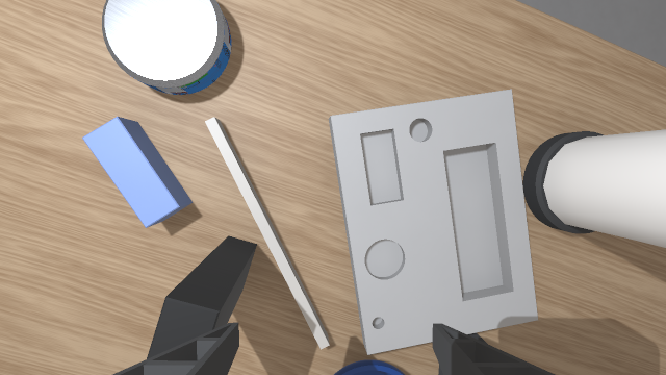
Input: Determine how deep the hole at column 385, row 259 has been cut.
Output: ~0.6 centimeters
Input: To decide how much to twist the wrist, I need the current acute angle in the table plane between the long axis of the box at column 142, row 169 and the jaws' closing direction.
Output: ~58 deg
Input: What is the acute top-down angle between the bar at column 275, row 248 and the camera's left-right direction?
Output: ~64 deg
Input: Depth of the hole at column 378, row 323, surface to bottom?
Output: ~0.9 centimeters
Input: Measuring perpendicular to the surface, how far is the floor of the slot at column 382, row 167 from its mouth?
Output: ~0.9 centimeters
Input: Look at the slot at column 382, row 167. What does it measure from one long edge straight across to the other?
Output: ~2.8 centimeters
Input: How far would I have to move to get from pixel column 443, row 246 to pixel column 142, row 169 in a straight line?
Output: ~24.3 centimeters
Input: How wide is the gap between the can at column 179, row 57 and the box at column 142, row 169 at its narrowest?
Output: ~2.9 centimeters
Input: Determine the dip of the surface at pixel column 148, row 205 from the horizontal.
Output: ~0 deg
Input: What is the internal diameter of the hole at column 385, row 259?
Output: ~3.4 centimeters
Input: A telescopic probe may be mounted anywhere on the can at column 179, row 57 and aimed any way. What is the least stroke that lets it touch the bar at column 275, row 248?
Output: ~2.6 centimeters
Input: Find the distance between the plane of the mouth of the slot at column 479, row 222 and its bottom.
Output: ~1.6 centimeters
